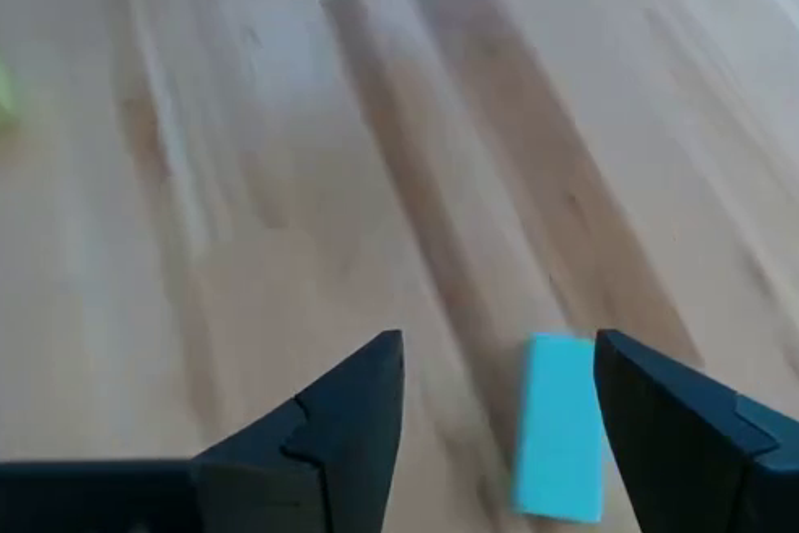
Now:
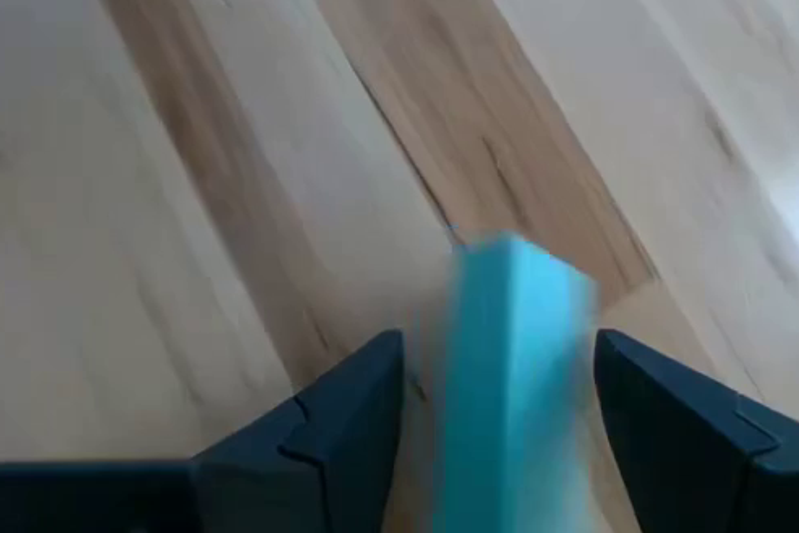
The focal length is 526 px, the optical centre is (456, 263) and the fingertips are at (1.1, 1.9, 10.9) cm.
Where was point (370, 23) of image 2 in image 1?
[534, 200]
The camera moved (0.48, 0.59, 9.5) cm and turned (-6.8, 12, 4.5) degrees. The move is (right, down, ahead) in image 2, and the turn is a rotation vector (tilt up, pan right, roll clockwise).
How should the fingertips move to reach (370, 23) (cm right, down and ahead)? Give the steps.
In image 1: (534, 200)
Lens distortion: small
Corrected for the turn = (534, 200) rotated by (6.8, -12, -4.5) degrees = (416, 134)
Parallax in y = 134 − 23 = 111 px
Pixels from centre = 134 − 263 = -129 px
Depth = (focal length × move down − pixels from centre × move ahead) / parallax = (526 × 0.59 − (-129) × 9.5) / 111 = (310.34 − (-1225.5)) / 111 = 1535.84 / 111 = 13.8 cm
Right of the camera = (x − centre x) × depth / focal length = (370 − 456) × 13.8 / 526 = -2.3 cm
Down from the camera = (y − centre y) × depth / focal length = (23 − 263) × 13.8 / 526 = -6.3 cm
From the fingertips = (right, down, depth) − fingertips = (-2.3, -6.3, 13.8) − (1.1, 1.9, 10.9) = (-3.4, -8.2, 2.9) cm
Would the fingertips close on that exact spot? no
